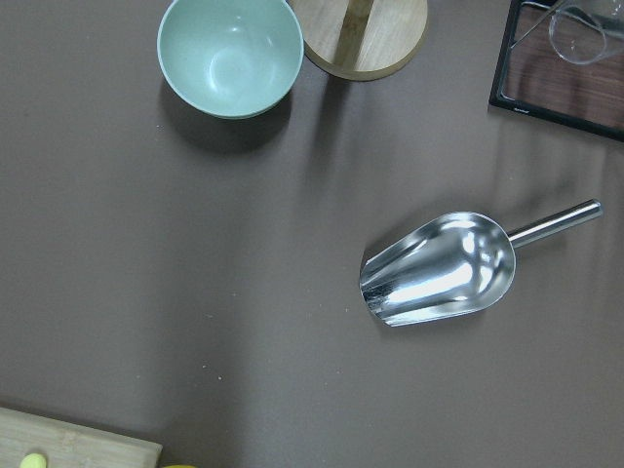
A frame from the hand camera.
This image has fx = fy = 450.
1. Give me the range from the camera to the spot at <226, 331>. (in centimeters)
45.1 cm from the camera.
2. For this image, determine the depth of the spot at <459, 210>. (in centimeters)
It's roughly 48.0 cm from the lens.
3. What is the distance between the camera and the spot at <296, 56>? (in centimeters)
Estimated at 42.9 cm.
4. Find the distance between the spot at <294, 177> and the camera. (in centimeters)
It's roughly 47.0 cm from the lens.
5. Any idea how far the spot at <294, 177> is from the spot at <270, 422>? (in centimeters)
It comes to 24.8 cm.
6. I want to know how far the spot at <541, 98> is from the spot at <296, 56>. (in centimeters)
Close to 27.2 cm.
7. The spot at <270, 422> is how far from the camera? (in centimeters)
It's roughly 44.7 cm from the lens.
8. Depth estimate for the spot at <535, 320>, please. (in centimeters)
Approximately 47.6 cm.
